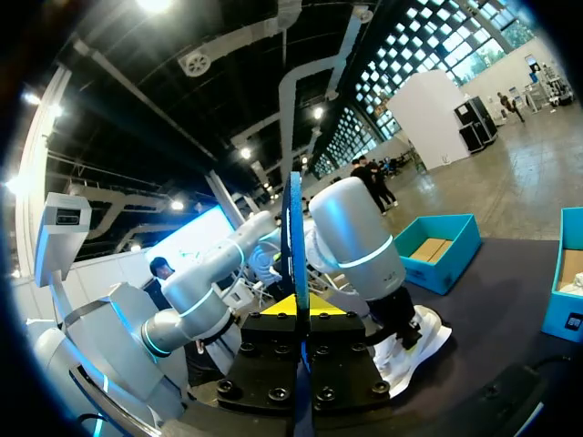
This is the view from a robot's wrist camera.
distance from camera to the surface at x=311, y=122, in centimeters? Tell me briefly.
I'd say 660 cm.
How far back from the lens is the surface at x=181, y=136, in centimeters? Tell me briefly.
The depth is 412 cm.
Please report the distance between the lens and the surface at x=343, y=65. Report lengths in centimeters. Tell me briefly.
Roughly 444 cm.
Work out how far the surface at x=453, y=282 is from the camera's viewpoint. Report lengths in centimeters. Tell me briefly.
Looks like 50 cm.
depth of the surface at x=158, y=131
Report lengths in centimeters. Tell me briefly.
Close to 333 cm.
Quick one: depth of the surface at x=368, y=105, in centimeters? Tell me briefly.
The camera is 599 cm from the surface at x=368, y=105.
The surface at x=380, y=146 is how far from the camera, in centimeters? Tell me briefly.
Close to 651 cm.
